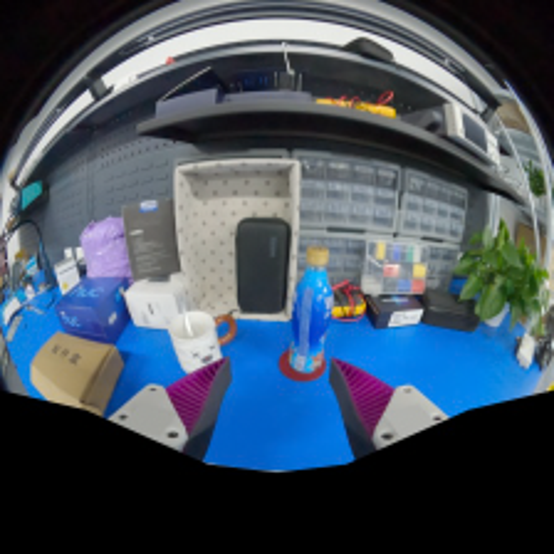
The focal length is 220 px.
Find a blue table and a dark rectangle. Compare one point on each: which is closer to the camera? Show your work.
Blue table: pixel (278, 421), depth ≈ 35.3 cm
Dark rectangle: pixel (263, 263), depth ≈ 57.4 cm
Comparison: 35.3 < 57.4
Closer to the camera: blue table
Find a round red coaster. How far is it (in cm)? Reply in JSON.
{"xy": [300, 377], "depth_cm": 45.5}
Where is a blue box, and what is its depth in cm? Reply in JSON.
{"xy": [97, 307], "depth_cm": 42.3}
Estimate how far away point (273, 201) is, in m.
0.598
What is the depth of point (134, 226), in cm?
55.1
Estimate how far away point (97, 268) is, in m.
0.573
